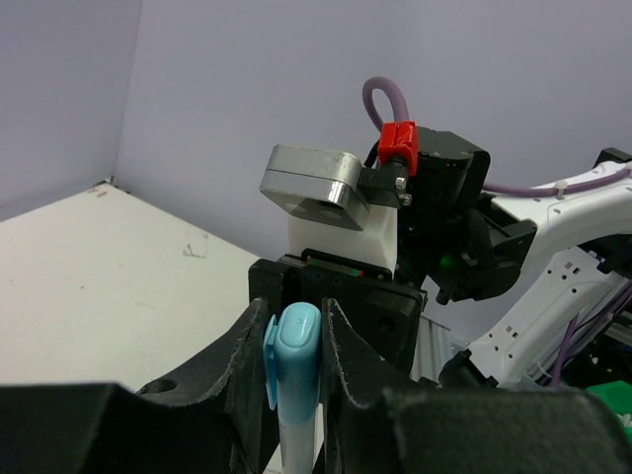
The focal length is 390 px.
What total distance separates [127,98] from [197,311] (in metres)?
0.49

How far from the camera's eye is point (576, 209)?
1.042 ft

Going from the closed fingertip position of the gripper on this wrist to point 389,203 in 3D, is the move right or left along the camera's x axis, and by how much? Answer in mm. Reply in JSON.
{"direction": "right", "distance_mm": 38}

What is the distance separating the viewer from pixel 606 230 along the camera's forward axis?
350mm

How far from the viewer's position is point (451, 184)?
0.23 meters

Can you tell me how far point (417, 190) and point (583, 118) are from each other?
56.3 centimetres

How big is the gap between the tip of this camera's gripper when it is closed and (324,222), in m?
0.05

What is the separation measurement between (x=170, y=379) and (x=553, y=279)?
0.49 m

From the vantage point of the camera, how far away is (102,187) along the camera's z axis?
2.613ft

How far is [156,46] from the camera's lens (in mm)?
742

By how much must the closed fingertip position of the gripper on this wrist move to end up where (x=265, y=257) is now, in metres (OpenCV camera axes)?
(-0.119, 0.014, 0.714)

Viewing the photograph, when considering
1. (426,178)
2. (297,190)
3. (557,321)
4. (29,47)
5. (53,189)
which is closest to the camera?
(297,190)

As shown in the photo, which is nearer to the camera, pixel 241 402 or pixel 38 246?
pixel 241 402

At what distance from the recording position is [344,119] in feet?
2.35

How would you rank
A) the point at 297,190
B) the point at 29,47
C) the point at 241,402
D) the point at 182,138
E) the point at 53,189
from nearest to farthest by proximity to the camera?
1. the point at 241,402
2. the point at 297,190
3. the point at 29,47
4. the point at 53,189
5. the point at 182,138

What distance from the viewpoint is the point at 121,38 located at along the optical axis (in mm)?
699

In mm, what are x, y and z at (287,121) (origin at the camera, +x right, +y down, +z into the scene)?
(-66, -228, 742)

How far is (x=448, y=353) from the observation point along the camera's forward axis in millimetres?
770

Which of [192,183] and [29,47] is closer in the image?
[29,47]

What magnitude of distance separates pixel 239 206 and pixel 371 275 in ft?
2.23

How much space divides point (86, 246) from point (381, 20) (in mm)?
619

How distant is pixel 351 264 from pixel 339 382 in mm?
118

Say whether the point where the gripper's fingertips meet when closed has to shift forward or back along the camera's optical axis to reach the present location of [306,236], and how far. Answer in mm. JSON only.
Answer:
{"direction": "forward", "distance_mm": 50}

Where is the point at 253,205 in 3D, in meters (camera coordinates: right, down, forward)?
(-0.147, -0.073, 0.823)

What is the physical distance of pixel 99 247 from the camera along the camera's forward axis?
0.64 metres

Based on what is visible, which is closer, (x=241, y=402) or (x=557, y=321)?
(x=241, y=402)

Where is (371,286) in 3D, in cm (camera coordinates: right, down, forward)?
(2.3, 2.2, 18.0)
